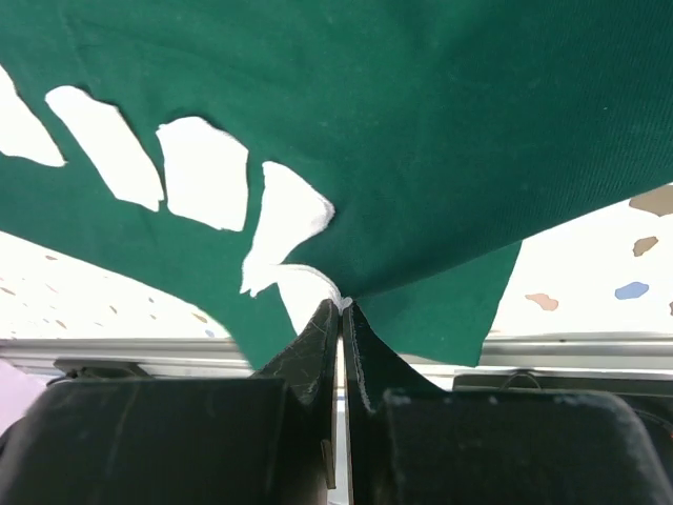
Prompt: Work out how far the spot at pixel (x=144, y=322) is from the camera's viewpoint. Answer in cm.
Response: ~41.5 cm

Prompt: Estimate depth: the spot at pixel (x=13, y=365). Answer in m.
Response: ~0.738 m

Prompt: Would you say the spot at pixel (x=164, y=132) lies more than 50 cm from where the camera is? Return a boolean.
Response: False

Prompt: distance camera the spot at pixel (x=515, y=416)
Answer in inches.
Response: ~1.2 in

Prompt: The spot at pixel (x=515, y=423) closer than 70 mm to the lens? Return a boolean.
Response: True

